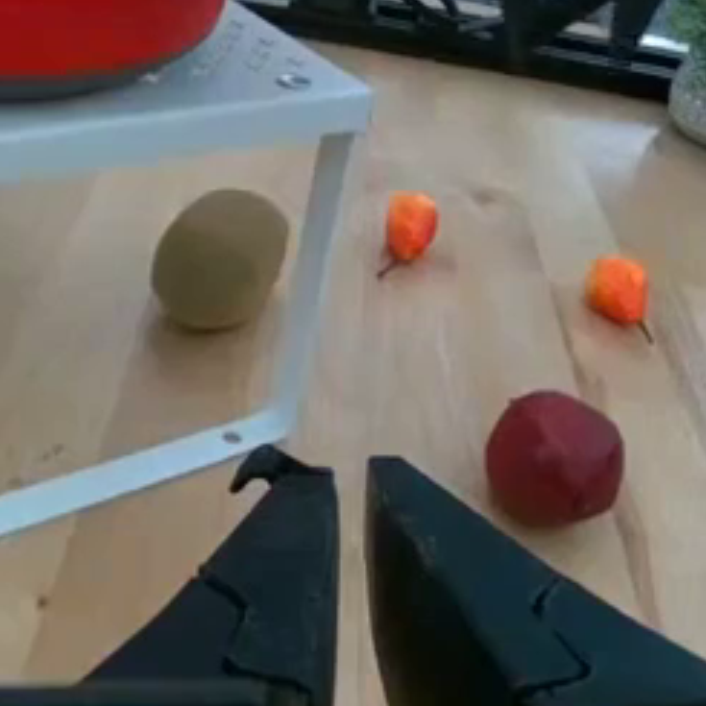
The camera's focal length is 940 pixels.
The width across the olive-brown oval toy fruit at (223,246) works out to 4.8 cm.
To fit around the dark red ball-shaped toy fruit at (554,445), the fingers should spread 4.5 cm.
